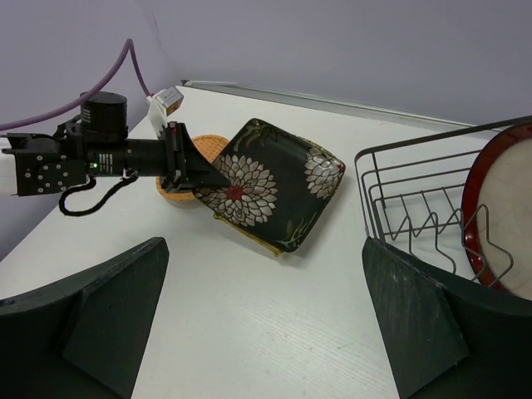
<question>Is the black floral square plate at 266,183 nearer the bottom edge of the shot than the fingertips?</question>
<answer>no</answer>
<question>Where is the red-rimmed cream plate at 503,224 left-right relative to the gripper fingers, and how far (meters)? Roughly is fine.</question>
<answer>0.27 meters right</answer>
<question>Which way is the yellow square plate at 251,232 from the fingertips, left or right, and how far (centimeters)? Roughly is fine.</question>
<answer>2 centimeters left</answer>
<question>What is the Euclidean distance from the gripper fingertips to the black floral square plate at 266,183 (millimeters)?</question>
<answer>around 393 millimeters</answer>
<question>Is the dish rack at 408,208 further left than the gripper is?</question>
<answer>no</answer>
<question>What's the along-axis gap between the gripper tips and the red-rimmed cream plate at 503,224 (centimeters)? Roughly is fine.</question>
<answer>around 14 centimeters</answer>
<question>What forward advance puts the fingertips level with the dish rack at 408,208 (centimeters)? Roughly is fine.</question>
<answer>around 23 centimeters</answer>
